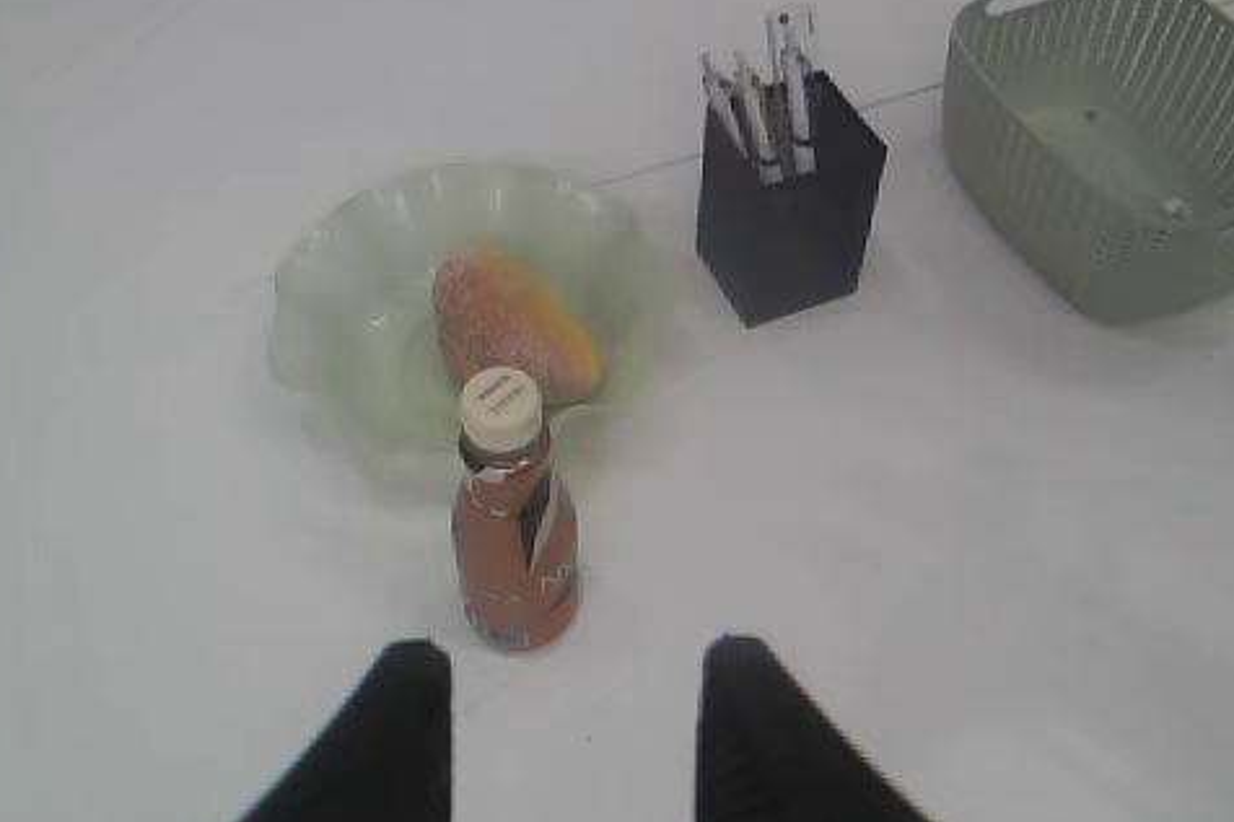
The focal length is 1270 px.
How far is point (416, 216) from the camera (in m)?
0.76
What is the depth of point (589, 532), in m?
0.66
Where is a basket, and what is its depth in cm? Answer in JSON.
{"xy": [1134, 141], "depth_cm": 82.9}
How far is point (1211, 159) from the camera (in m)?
0.79
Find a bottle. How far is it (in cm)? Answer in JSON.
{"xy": [512, 514], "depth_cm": 53.9}
